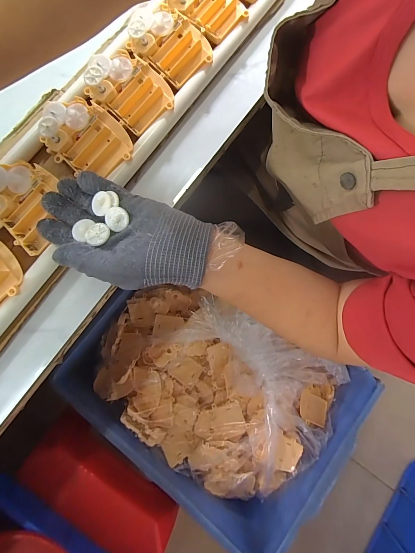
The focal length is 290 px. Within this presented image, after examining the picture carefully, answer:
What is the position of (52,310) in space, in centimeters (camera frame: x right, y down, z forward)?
(-16.2, 3.0, 30.9)

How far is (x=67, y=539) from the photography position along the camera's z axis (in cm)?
54.2

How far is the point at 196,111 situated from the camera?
1.052ft

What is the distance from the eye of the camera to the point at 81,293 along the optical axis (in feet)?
1.034

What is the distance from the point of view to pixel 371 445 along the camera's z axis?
3.690 feet

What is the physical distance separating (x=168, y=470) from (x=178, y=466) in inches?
0.98

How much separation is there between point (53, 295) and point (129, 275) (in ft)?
0.417

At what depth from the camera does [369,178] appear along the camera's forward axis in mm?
193

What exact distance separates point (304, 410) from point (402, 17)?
656 millimetres

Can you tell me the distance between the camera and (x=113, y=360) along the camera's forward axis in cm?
65.5

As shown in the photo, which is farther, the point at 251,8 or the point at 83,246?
the point at 251,8

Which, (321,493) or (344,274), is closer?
(344,274)

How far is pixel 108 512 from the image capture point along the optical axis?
0.591m

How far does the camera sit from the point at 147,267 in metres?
0.226

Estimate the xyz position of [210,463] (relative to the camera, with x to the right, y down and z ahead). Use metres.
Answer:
(0.004, 0.350, 0.641)

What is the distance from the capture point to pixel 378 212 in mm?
198

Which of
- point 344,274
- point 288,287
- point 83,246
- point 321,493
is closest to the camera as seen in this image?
point 83,246

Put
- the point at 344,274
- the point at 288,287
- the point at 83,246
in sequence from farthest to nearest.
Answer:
the point at 344,274
the point at 288,287
the point at 83,246

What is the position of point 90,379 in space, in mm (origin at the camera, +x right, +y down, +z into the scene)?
(-259, 213, 681)

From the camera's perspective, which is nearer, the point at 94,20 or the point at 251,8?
the point at 94,20

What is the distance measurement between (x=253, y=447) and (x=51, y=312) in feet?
1.585

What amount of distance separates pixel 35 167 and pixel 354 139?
296 millimetres

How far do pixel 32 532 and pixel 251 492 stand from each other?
39.3cm
